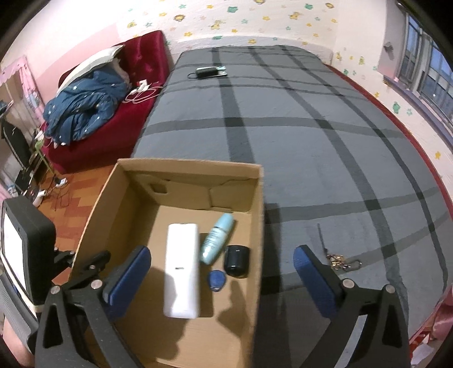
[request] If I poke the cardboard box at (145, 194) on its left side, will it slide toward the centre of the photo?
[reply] yes
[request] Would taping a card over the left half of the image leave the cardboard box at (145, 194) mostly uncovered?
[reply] no
